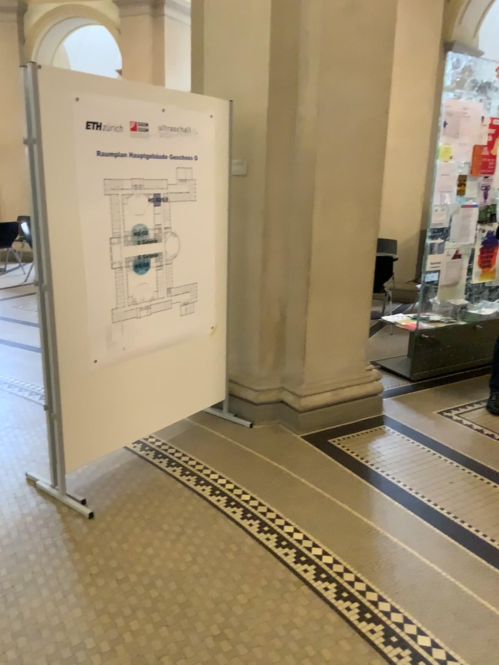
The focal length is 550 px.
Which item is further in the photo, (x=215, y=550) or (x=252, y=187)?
(x=252, y=187)

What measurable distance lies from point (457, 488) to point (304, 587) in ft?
3.71

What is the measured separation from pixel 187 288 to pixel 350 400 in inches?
52.3

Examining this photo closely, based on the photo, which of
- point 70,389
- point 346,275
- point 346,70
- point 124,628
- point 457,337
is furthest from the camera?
point 457,337

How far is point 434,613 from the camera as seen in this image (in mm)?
2020

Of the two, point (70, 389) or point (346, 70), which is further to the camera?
point (346, 70)

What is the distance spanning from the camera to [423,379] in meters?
4.38

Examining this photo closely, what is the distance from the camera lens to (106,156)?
2498 millimetres

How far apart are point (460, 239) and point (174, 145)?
253 cm

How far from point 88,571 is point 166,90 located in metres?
2.22

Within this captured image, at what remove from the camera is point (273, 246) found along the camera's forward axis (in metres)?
3.35

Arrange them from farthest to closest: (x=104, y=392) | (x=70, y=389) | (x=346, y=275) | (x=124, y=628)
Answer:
1. (x=346, y=275)
2. (x=104, y=392)
3. (x=70, y=389)
4. (x=124, y=628)

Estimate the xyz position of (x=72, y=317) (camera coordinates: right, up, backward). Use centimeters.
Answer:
(-81, 6, -251)

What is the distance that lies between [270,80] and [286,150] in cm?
39

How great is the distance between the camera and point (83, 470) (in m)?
2.85

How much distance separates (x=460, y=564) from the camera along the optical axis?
2279 mm

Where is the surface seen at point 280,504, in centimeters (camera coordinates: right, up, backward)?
(15, -84, -268)

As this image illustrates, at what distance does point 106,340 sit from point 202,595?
4.09 ft

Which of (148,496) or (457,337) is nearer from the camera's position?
(148,496)

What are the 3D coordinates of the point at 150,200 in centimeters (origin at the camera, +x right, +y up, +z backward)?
(-50, 65, -275)

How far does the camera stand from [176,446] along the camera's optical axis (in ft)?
10.6

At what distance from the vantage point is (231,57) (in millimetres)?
3240

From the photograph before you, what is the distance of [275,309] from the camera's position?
3445mm
